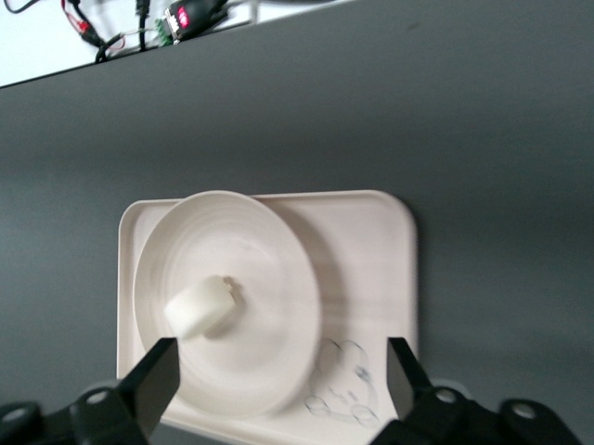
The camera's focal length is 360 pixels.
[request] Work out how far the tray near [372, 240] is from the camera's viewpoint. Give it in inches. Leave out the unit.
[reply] 11.2
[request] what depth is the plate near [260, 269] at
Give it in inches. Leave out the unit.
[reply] 12.7
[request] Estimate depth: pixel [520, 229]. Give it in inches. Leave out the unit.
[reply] 9.7
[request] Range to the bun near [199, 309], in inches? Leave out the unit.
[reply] 12.3
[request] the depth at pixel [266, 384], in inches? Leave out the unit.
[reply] 12.5
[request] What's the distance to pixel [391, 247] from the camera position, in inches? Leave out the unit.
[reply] 10.9
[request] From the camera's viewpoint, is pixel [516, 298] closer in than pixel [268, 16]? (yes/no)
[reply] yes
